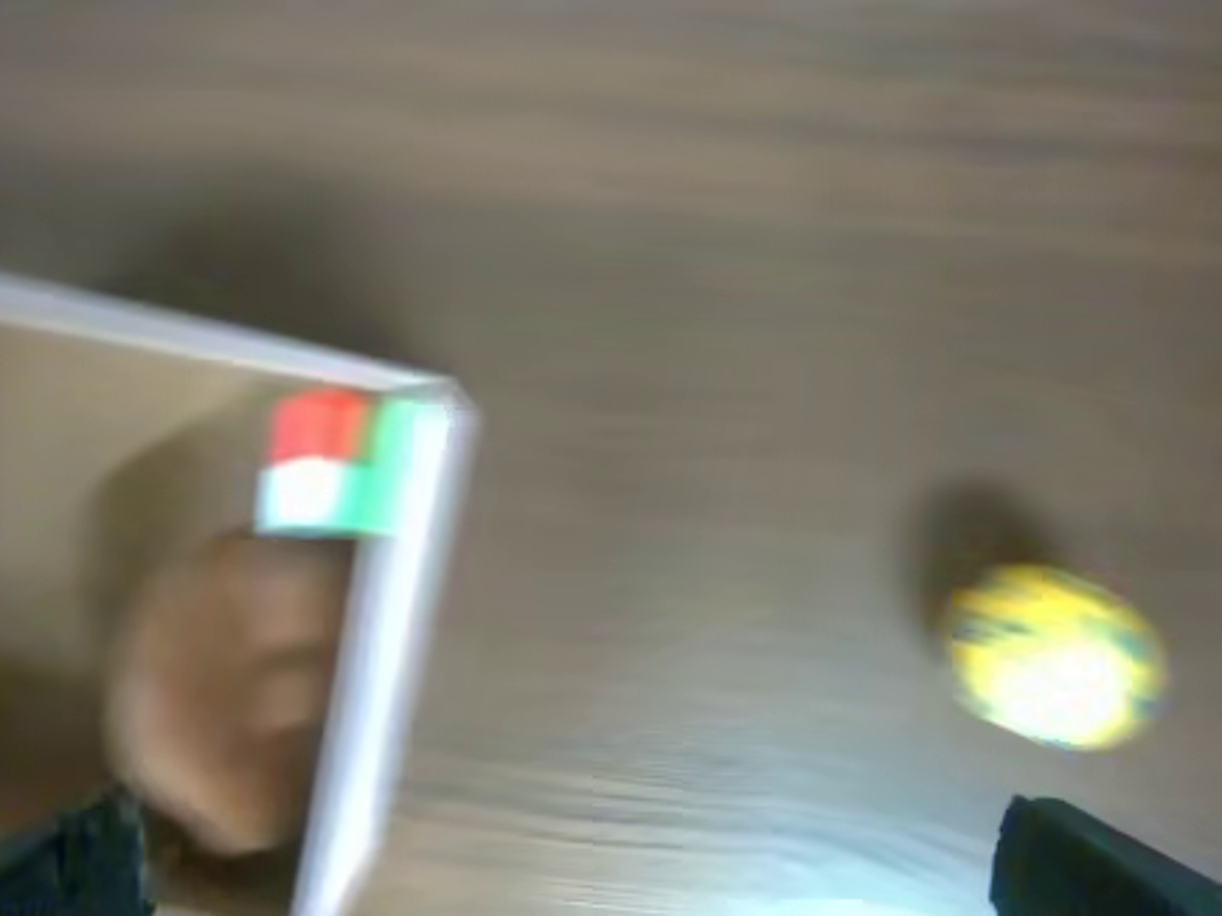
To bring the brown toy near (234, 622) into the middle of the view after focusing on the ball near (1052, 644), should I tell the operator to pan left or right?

left

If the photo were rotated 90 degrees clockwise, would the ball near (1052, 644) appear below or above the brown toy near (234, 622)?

below

